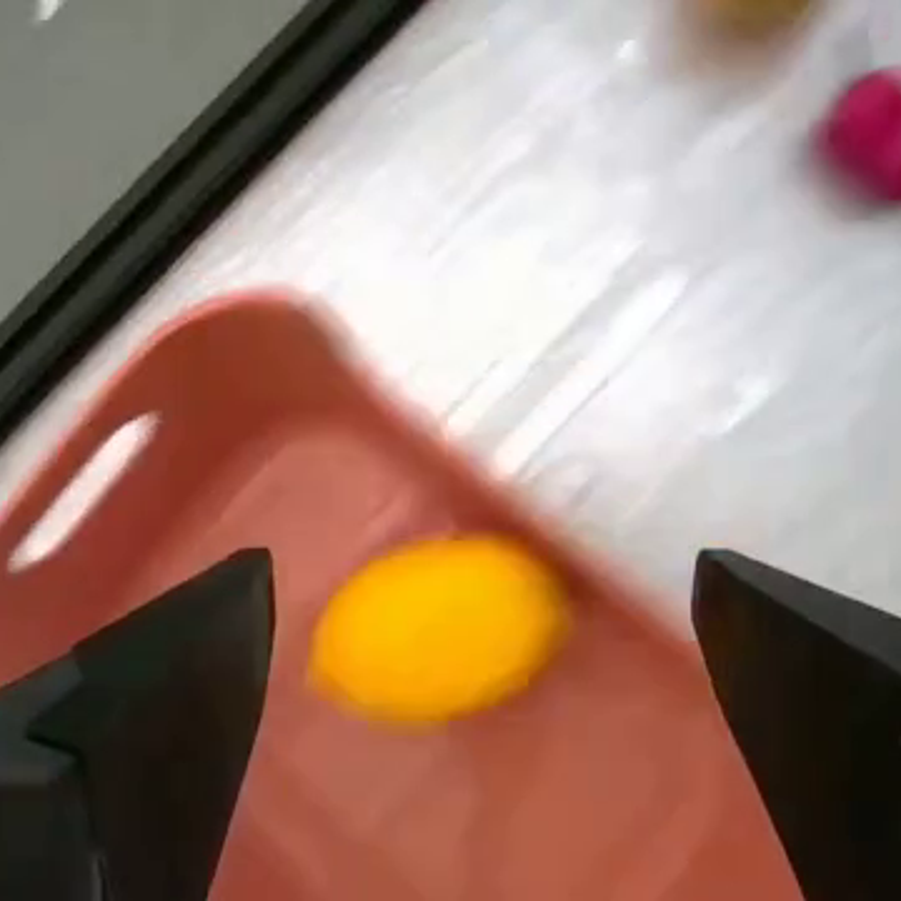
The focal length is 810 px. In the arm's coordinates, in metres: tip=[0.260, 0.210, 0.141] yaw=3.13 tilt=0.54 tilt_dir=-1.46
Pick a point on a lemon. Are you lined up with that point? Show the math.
Lemon: at (444, 624)
Where the gripper would land: (486, 605)
Gap right in the image ~ -0.011 m
Gap up in the image ~ -0.004 m
Image right, in the arm's axes = (cos(yaw), sin(yaw)) = (cos(3.13), sin(3.13)) = (-1.000, 0.012)
Image up, in the arm's axes = (-sin(yaw), cos(yaw)) = (-0.012, -1.000)
Move = gap right * image right + gap up * image up = -0.011 * (-1.000, 0.012) + (-0.004) * (-0.012, -1.000) = (0.011, 0.004) m
New position = tip + move = (0.260, 0.210) + (0.011, 0.004) = (0.271, 0.214) m
Length of the move = sqrt(0.011**2 + 0.004**2) = 0.012 m
Lined up (within 0.02 m)? 0.012 < 0.02, so yes
